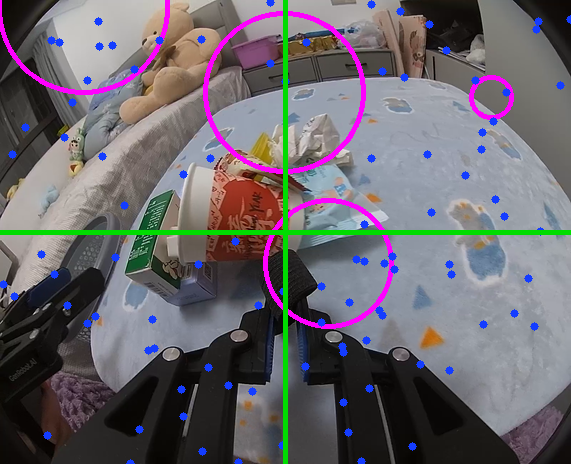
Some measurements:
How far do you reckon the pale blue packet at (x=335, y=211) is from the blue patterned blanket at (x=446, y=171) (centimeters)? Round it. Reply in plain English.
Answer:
Estimated: 16cm.
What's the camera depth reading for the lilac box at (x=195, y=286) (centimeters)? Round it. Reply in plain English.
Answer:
The lilac box at (x=195, y=286) sits about 15cm away.
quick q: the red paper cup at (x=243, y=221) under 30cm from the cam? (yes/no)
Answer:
Yes.
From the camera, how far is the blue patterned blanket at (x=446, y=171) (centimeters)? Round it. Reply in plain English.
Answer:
Looks like 19cm.
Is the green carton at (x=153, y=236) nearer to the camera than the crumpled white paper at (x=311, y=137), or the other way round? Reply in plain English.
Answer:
The green carton is nearer the lens.
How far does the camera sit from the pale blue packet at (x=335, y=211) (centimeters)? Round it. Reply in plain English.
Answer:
About 15cm.
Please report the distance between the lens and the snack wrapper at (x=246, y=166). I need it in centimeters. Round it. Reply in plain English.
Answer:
The depth is 15cm.
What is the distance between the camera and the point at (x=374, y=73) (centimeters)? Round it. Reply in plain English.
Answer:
About 94cm.
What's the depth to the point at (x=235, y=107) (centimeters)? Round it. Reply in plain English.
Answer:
About 51cm from the camera.
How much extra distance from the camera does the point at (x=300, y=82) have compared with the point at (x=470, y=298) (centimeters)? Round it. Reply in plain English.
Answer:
My estimate is 98cm.
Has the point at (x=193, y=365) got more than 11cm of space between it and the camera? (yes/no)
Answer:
No.
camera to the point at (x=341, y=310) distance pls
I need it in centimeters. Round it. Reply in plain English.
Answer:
Somewhere near 14cm.
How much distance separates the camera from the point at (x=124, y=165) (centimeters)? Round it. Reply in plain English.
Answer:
Depth: 50cm.
